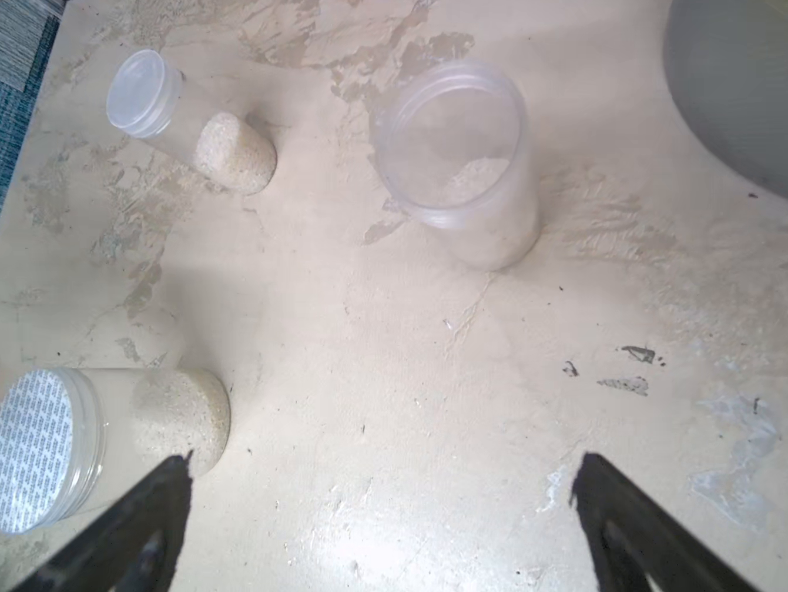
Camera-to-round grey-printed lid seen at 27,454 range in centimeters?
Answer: around 22.9cm
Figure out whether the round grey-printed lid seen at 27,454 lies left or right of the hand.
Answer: left
